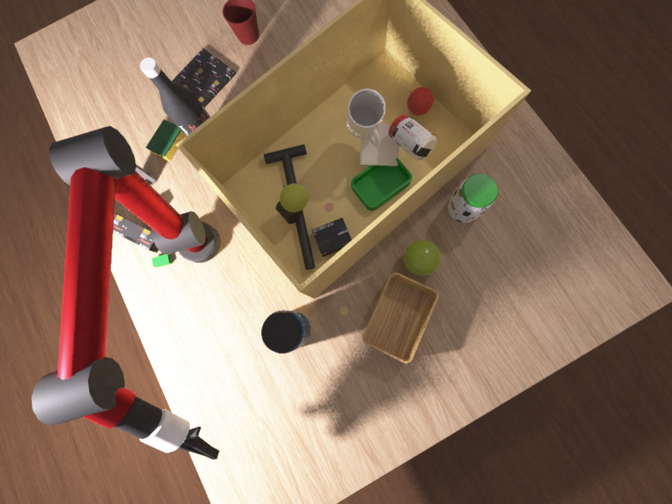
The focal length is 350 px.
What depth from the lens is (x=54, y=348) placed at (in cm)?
149.2

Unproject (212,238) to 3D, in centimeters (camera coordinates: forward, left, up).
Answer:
(86.5, 30.8, 3.4)

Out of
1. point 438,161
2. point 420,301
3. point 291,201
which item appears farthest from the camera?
point 438,161

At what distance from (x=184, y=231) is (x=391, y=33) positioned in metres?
0.71

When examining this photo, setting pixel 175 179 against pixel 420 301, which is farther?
pixel 175 179

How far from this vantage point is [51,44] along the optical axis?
1.05 meters

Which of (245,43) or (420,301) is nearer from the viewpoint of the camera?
(420,301)

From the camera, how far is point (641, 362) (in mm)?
1336

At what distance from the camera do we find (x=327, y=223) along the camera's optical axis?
2.911 feet

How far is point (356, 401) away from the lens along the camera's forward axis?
2.642 ft

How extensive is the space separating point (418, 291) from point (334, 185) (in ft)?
1.12

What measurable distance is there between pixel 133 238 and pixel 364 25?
0.76 meters

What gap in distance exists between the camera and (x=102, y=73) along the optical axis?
1019 millimetres

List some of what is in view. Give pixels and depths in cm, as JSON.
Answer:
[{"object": "block", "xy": [161, 260], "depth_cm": 88.2}, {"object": "jar", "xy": [286, 331], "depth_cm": 71.2}, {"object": "box", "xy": [332, 237], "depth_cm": 85.1}]

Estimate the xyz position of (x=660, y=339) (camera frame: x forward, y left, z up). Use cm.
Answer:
(134.7, -125.6, -34.0)

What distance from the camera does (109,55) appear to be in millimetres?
1029

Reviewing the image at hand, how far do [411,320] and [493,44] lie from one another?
149.7 cm

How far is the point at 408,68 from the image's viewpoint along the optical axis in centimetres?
93.6
